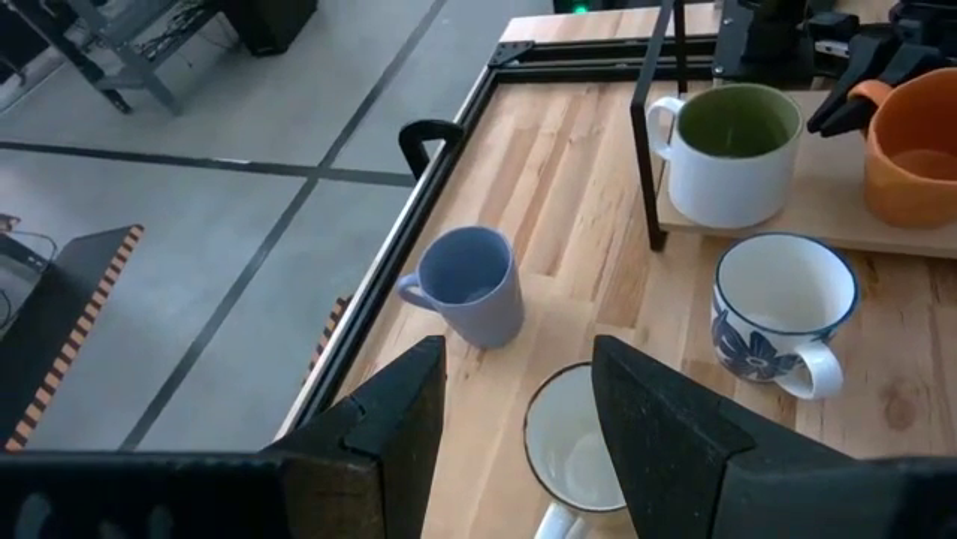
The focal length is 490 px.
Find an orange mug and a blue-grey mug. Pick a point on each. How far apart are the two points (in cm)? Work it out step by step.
Orange mug: at (912, 139), depth: about 37.6 cm
Blue-grey mug: at (464, 277), depth: about 47.6 cm
Difference in the image plane: about 37.2 cm
Depth difference = 47.6 - 37.6 = 10.0 cm
Distance = sqrt(difference in the image plane^2 + depth difference^2) = sqrt(37.2^2 + 10.0^2) = 38.5 cm
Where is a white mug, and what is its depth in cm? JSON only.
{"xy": [745, 162], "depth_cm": 36.7}
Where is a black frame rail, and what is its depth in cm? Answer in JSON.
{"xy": [583, 54], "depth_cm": 71.6}
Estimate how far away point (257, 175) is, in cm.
239.0
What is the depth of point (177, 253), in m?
2.205
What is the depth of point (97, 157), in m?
2.974
